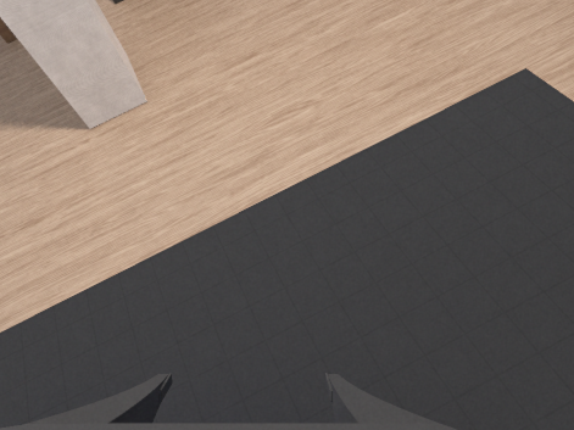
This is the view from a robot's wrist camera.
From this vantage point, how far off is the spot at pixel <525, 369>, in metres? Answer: Its depth is about 0.189 m.
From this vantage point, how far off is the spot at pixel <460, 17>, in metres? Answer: Its depth is about 1.337 m.
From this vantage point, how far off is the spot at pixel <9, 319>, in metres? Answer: Its depth is about 1.017 m.
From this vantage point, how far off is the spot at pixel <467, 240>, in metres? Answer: Its depth is about 0.232 m.
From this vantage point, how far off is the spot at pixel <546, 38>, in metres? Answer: Its depth is about 1.213 m.
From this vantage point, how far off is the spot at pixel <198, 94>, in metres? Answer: Its depth is about 1.379 m.
